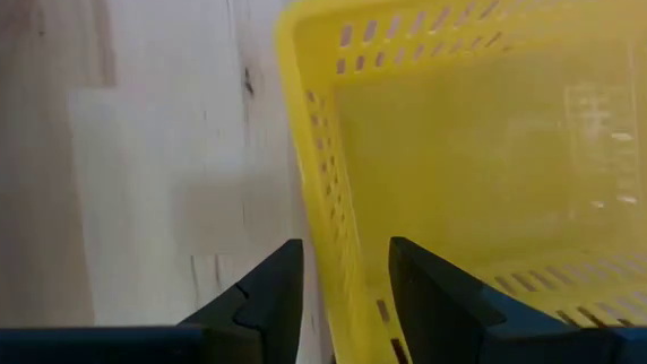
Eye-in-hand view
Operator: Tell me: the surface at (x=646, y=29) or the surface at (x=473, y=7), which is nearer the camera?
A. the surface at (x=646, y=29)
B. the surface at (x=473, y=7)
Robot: B
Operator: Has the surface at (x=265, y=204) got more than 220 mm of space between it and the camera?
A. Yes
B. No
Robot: B
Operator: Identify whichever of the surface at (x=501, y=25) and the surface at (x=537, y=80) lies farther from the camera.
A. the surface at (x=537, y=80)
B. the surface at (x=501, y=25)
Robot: A
